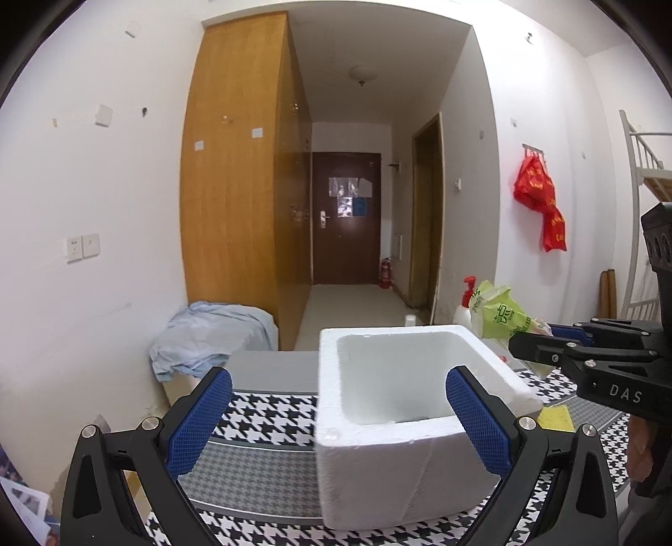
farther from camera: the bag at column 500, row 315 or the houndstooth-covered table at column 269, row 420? The houndstooth-covered table
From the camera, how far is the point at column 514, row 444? 5.6 centimetres
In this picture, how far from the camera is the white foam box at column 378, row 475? 14.5 centimetres
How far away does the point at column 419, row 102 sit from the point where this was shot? 217.7 centimetres
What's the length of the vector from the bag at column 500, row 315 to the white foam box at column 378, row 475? 13.7 centimetres
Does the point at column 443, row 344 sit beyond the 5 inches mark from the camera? Yes
